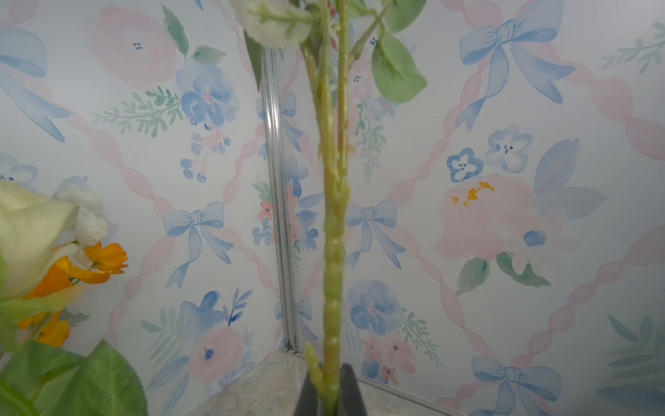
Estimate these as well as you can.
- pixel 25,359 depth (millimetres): 122
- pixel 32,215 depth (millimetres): 138
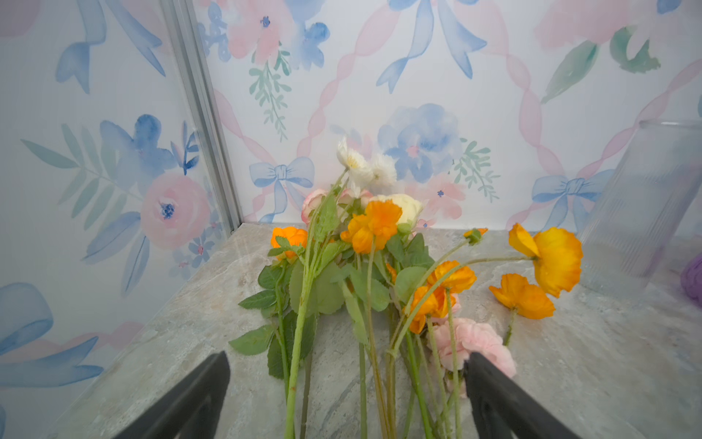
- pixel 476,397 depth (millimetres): 85
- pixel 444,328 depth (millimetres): 243
